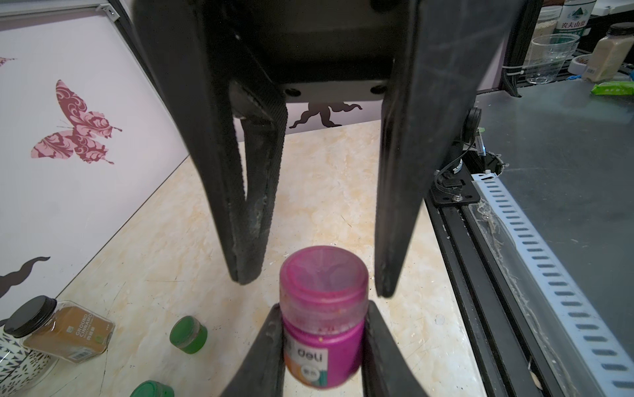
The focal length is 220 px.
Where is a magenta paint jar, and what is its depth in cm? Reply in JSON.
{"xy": [322, 273], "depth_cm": 8.1}
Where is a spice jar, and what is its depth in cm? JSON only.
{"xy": [58, 328], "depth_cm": 28.4}
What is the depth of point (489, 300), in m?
0.272
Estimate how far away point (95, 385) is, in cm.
29.8
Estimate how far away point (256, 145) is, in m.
0.105
